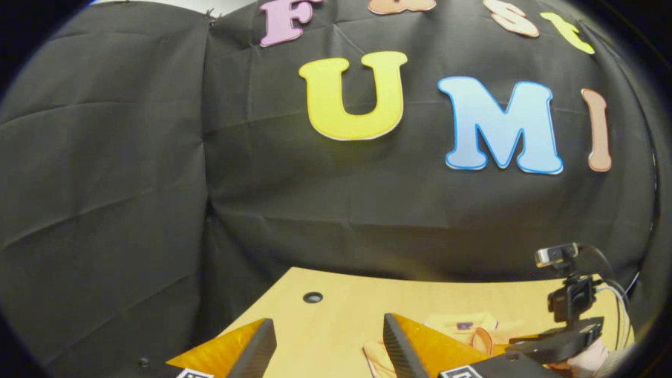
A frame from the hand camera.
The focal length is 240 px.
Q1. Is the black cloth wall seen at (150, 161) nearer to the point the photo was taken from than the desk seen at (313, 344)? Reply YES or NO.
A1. NO.

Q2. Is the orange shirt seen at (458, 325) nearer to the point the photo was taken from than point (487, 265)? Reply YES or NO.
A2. YES.

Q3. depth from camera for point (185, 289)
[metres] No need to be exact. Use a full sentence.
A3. Point (185, 289) has a depth from the camera of 0.73 m.

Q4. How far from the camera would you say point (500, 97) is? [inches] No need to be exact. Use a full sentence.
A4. The depth of point (500, 97) is 21 in.

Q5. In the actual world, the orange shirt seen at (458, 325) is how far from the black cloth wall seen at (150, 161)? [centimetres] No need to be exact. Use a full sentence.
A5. The distance separating the orange shirt seen at (458, 325) and the black cloth wall seen at (150, 161) is roughly 110 cm.

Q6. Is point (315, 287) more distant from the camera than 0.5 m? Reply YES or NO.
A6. YES.

